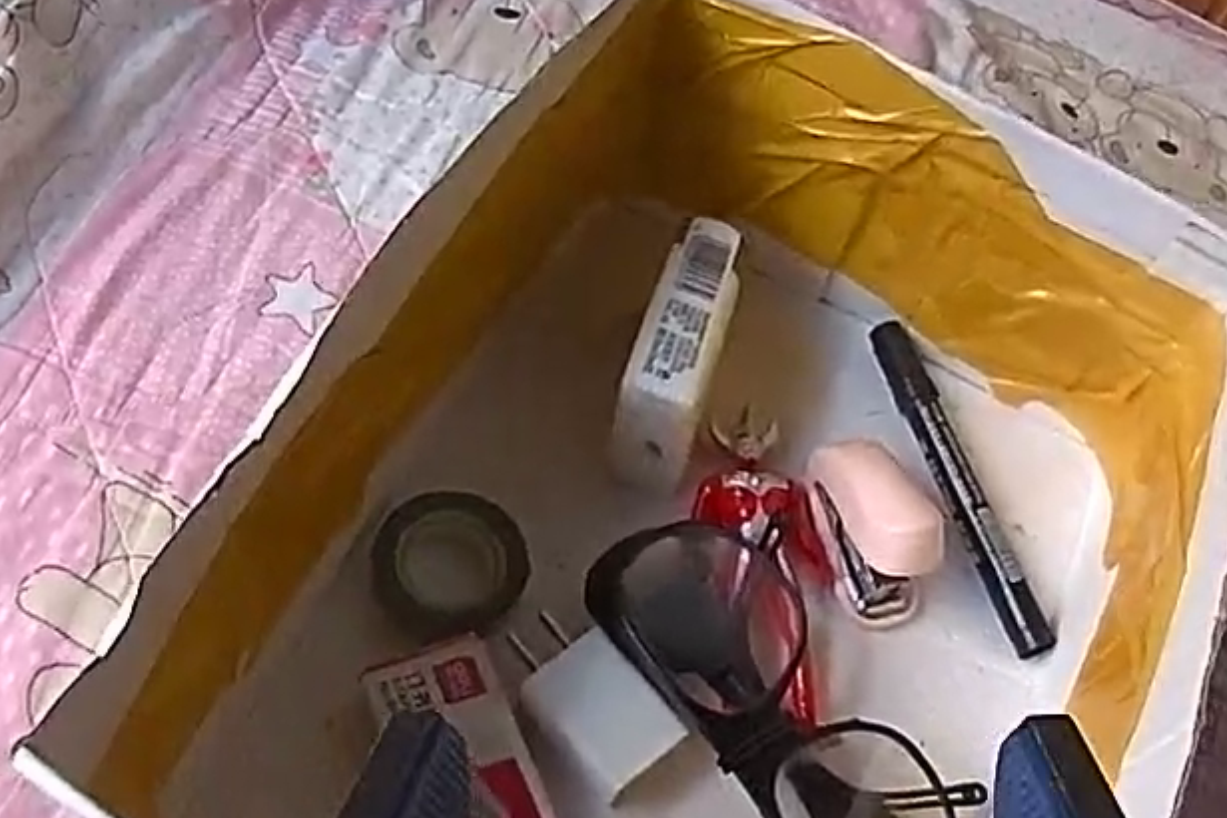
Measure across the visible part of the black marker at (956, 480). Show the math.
Real size ≈ 13.4 cm
Edges: (881, 326), (1041, 655)
Apparent size = √((1041 - 881)² + (655 - 326)²) = 366 px
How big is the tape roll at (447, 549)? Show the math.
Real size ≈ 4.9 cm
Edges: (372, 563), (529, 563)
Apparent size = 529 - 372 = 157 px
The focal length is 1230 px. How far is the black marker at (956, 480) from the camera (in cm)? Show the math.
Distance = focal length × real size / apparent size = 1230 × 13.4 / 366 = 45.0 cm
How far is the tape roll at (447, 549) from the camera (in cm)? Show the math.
Distance = focal length × real size / apparent size = 1230 × 4.9 / 157 = 38.4 cm
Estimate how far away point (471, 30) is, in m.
0.51
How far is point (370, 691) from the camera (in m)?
0.33
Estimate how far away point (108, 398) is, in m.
0.38
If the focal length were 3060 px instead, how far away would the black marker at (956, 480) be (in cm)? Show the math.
Distance = focal length × real size / apparent size = 3060 × 13.4 / 366 = 112.0 cm
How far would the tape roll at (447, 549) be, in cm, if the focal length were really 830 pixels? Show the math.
Distance = focal length × real size / apparent size = 830 × 4.9 / 157 = 25.9 cm
